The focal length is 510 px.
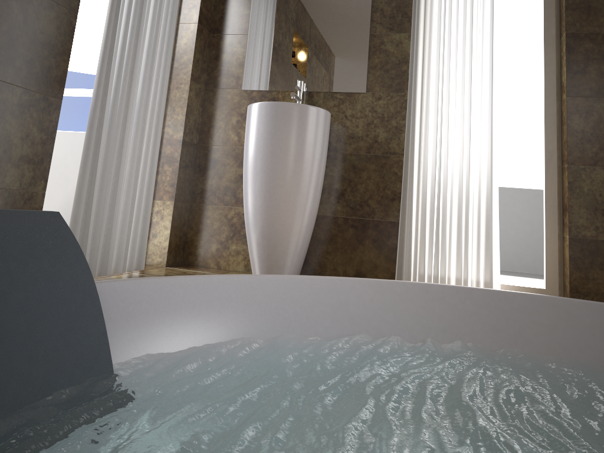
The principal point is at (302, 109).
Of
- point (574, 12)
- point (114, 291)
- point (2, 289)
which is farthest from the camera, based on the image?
point (574, 12)

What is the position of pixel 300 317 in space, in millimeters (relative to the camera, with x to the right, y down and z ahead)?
(-3, 493, 1206)

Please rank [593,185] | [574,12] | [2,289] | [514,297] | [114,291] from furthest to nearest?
[574,12], [593,185], [514,297], [114,291], [2,289]

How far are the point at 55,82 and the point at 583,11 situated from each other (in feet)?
8.58

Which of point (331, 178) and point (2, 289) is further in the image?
point (331, 178)

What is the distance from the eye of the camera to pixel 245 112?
3.11 m

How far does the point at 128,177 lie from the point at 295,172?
0.79 meters

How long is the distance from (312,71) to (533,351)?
2.05 m

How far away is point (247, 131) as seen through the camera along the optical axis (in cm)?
269

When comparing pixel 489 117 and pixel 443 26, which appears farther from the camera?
pixel 443 26

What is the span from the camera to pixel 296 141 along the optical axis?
255 cm

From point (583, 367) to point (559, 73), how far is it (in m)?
2.02

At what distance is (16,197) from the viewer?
1801mm

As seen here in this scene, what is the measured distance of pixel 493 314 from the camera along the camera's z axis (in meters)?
1.30

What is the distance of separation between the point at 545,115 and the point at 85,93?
104 inches

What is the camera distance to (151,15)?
2.54m

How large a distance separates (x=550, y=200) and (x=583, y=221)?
19 centimetres

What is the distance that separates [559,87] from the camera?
110 inches

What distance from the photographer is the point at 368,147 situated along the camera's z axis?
287 cm

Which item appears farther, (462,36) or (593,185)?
(462,36)

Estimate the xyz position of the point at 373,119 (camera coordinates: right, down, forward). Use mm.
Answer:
(408, 58, 2899)

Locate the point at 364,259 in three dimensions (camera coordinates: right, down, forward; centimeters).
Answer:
(34, 81, 275)

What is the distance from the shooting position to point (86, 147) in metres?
2.08
